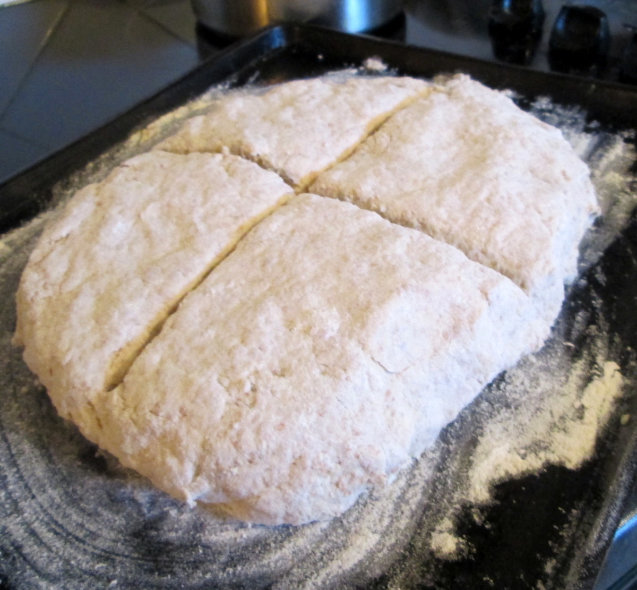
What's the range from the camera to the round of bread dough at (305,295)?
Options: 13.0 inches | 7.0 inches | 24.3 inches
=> 13.0 inches
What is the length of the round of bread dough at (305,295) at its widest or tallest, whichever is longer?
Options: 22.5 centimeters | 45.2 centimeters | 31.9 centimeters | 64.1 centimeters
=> 22.5 centimeters
